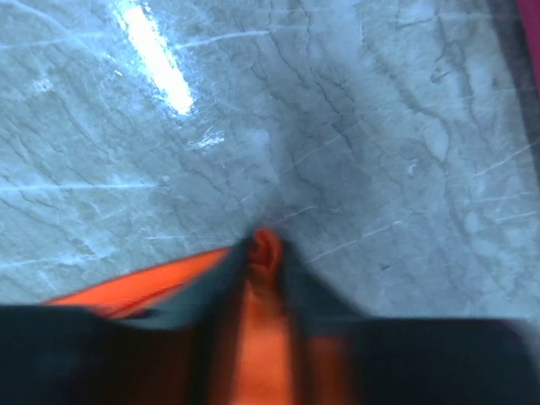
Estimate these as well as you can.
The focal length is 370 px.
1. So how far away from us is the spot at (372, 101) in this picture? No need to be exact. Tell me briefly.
Seen from the camera, the spot at (372, 101) lies at a depth of 5 inches.
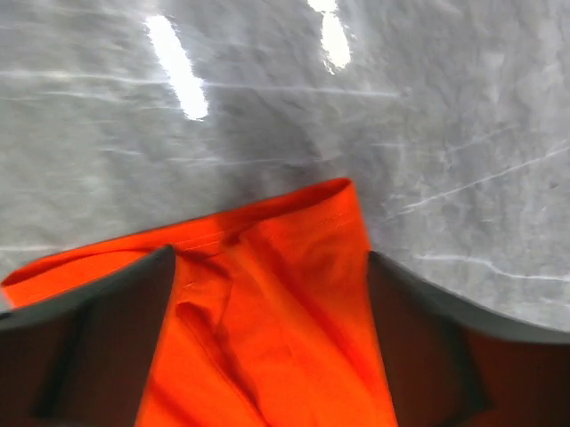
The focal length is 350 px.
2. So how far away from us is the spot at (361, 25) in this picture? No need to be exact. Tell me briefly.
Seen from the camera, the spot at (361, 25) lies at a depth of 6 inches.
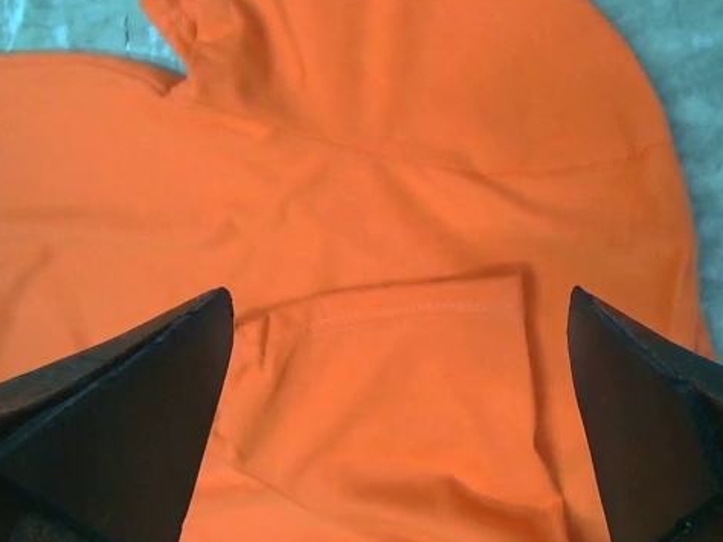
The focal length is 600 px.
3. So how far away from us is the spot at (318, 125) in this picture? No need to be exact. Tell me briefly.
Seen from the camera, the spot at (318, 125) lies at a depth of 11 inches.
